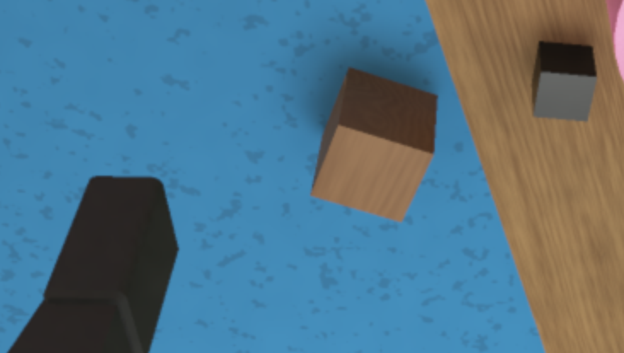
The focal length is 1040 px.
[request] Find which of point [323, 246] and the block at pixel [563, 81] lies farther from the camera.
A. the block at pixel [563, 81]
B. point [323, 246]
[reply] B
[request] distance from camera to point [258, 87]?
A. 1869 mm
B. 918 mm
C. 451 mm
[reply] C
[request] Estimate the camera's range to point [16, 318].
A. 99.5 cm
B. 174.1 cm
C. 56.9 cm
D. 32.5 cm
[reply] C
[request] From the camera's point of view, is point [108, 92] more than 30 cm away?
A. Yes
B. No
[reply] A
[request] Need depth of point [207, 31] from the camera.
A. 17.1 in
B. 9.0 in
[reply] A
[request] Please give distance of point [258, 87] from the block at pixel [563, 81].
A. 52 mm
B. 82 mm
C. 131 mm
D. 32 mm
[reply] C
